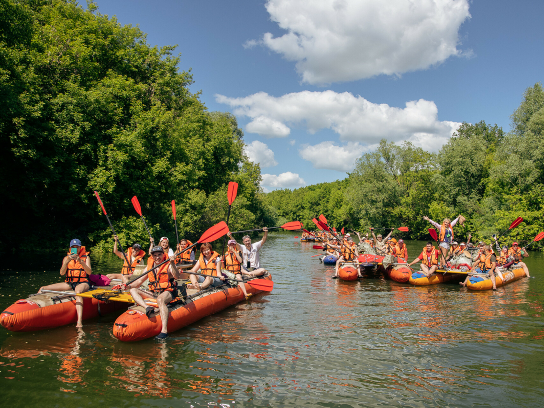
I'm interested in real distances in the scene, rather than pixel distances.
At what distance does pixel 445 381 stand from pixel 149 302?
5.24 m

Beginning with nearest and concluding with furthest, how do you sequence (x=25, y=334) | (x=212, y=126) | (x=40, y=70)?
(x=25, y=334), (x=40, y=70), (x=212, y=126)

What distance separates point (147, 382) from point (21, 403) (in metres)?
1.44

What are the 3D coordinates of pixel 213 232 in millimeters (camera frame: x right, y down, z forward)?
(-1367, 671, 8543)

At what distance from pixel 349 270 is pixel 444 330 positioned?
5890 mm

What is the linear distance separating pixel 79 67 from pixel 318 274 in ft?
49.3

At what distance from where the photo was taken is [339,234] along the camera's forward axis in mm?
20989

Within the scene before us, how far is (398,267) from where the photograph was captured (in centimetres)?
1328

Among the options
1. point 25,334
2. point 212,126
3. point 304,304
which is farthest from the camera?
point 212,126

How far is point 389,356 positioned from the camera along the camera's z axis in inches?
242

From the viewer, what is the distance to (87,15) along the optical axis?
2012 centimetres

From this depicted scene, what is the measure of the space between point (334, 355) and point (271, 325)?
2.04 metres

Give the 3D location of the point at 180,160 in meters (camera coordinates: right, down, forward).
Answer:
(-6.23, -2.96, 24.97)

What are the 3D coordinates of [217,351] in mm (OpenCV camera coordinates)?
(-930, 2557, 6325)

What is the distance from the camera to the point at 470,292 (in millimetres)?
11529

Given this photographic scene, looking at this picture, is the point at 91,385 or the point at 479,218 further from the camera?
the point at 479,218

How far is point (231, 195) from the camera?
11369 mm

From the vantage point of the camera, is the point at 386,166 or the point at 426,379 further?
the point at 386,166

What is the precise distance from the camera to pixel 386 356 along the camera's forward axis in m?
6.14

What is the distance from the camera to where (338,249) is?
1641 cm

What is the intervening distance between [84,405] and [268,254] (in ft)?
63.9

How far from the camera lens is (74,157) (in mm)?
16838
